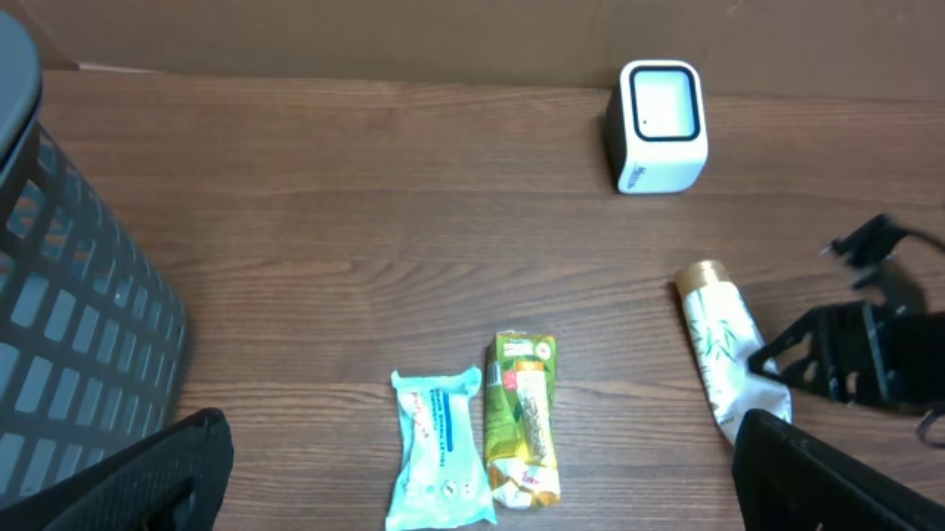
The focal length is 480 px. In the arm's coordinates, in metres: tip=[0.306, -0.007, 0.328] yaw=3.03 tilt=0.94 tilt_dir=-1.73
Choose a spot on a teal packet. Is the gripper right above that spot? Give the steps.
Teal packet: pixel (440, 500)
Going straight down, the gripper lands at: (440, 494)
Gap right in the image ≈ 0.000 m
Gap up in the image ≈ -0.004 m
Image right, in the arm's axes = (cos(yaw), sin(yaw)) = (cos(3.03), sin(3.03)) = (-0.994, 0.111)
Image up, in the arm's axes = (-sin(yaw), cos(yaw)) = (-0.111, -0.994)
Move = gap right × image right + gap up × image up = 0.000 × (-0.994, 0.111) + (-0.004) × (-0.111, -0.994) = (0.000, 0.004) m
Goal = tip + move = (0.306, -0.007) + (0.000, 0.004) = (0.306, -0.003) m
Distance to move = √(0.000² + 0.004²) = 0.004 m
Lined up (within 0.02 m)? 0.004 < 0.02, so yes
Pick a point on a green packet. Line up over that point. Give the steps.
Green packet: pixel (523, 353)
Going straight down, the gripper lands at: (440, 494)
Gap right in the image ≈ 0.063 m
Gap up in the image ≈ 0.108 m
Image right, in the arm's axes = (cos(yaw), sin(yaw)) = (cos(3.03), sin(3.03)) = (-0.994, 0.111)
Image up, in the arm's axes = (-sin(yaw), cos(yaw)) = (-0.111, -0.994)
Move = gap right × image right + gap up × image up = 0.063 × (-0.994, 0.111) + 0.108 × (-0.111, -0.994) = (-0.075, -0.100) m
Goal = tip + move = (0.306, -0.007) + (-0.075, -0.100) = (0.231, -0.107) m
Distance to move = √((-0.075)² + (-0.100)²) = 0.125 m
Lined up before moving (within 0.02 m)? 0.125 ≥ 0.02, so no
